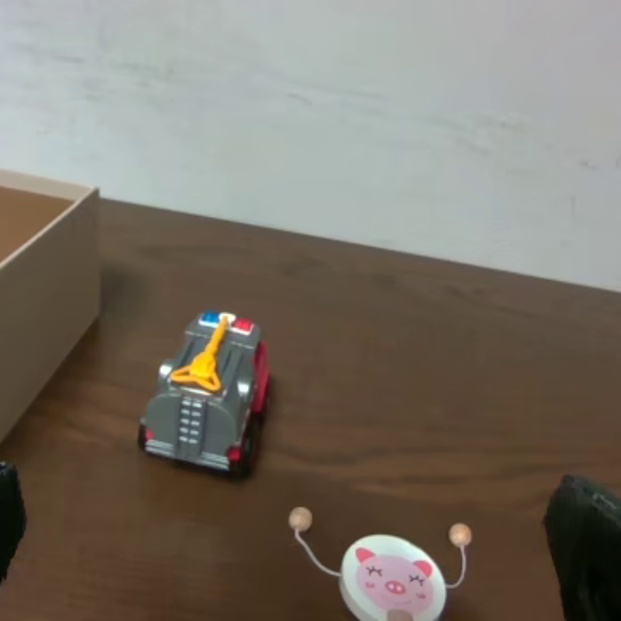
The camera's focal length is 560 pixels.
After a horizontal flip of this frame, like a selfie preview, where would the grey toy vehicle at 206,407 appear: right or left? Answer in JSON. -> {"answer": "right"}
Held up as a printed transparency and seen from its reverse side, which side of the pink-and-white toy at 394,585 would the grey toy vehicle at 206,407 be on, left or right? Answer in JSON. -> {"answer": "right"}
To line up the gripper with the pink-and-white toy at 394,585, which way, right or left, should the gripper be moved in the camera's view? Answer in JSON. -> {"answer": "right"}
